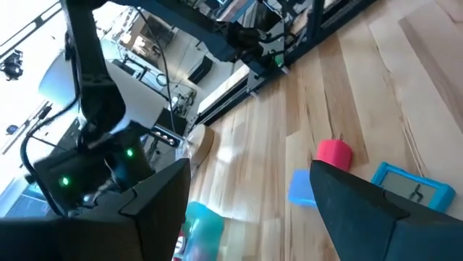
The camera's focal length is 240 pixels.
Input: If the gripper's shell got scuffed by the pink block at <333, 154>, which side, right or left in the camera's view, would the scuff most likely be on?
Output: right
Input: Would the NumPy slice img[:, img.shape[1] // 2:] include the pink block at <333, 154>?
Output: yes
